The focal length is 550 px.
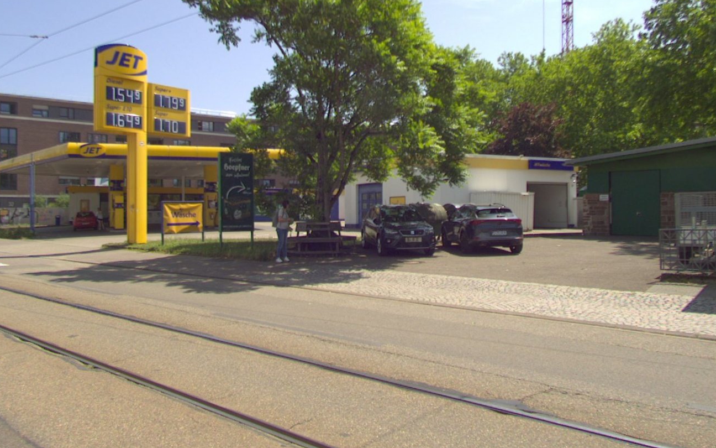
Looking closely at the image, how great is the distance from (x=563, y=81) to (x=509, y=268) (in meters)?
38.4

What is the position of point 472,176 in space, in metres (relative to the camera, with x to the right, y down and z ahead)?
(3.96, -1.61, 19.33)

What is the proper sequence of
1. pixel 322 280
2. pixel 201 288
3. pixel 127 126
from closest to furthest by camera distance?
pixel 201 288, pixel 322 280, pixel 127 126

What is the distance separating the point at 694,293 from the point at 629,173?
15.7 metres

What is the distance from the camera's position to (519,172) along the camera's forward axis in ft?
116

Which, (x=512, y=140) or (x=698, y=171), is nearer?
(x=698, y=171)

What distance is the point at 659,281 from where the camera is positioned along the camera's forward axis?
1083cm

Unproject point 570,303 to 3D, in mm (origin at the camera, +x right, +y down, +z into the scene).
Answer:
(3472, 1255, 9296)

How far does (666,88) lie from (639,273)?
1506 centimetres

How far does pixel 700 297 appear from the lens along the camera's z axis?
931 centimetres

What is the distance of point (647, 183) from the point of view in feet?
77.0

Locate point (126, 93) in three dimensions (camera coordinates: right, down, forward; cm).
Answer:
(-937, -514, 2171)

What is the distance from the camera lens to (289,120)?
71.8 feet

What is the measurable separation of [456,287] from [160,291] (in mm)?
5798

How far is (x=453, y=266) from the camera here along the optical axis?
14239 millimetres

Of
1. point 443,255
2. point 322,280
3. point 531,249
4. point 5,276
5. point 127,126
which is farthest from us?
point 127,126

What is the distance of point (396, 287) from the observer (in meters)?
11.3

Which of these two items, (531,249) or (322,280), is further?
(531,249)

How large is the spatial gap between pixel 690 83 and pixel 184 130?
71.0 feet

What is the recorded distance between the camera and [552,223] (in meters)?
39.4

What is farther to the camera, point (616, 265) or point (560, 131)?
point (560, 131)

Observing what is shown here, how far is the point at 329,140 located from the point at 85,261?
9124mm

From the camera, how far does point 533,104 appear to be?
48.2 metres
